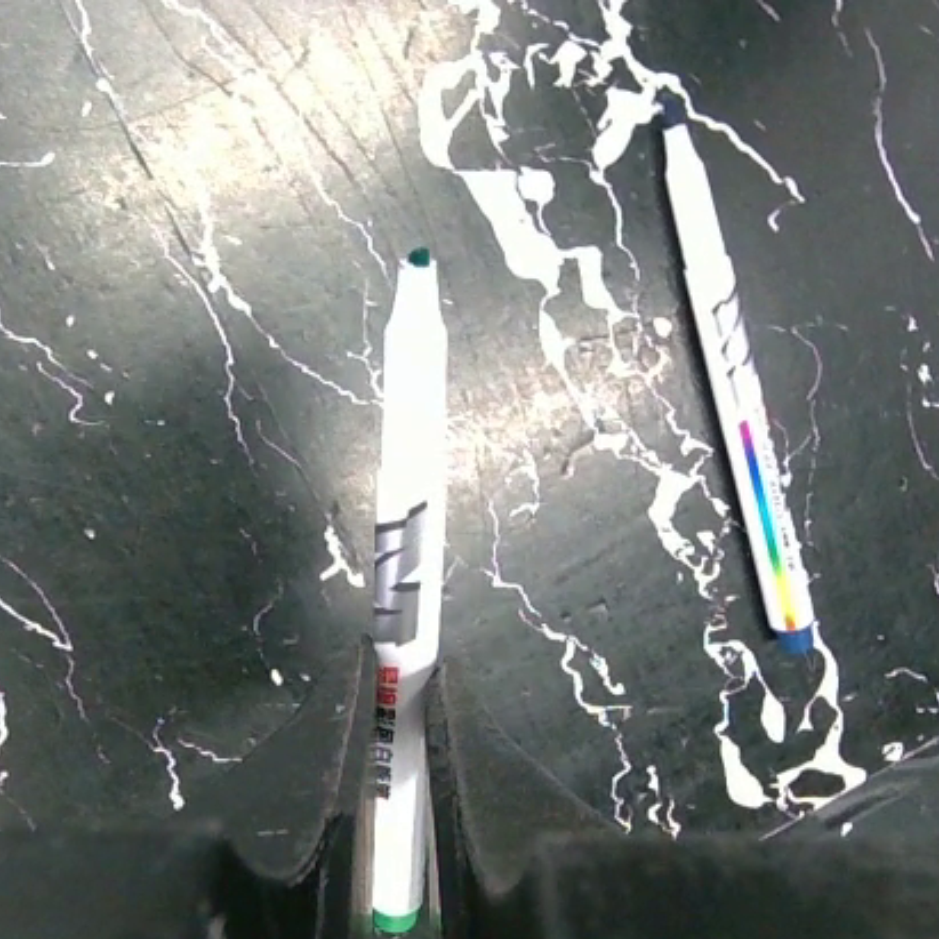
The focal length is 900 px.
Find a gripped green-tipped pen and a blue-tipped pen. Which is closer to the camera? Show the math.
Gripped green-tipped pen: at (405, 595), depth: about 13.2 cm
Blue-tipped pen: at (732, 378), depth: about 20.2 cm
Comparison: 13.2 < 20.2
Closer: gripped green-tipped pen
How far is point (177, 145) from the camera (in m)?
0.175
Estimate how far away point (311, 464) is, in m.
0.198
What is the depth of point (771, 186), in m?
0.202
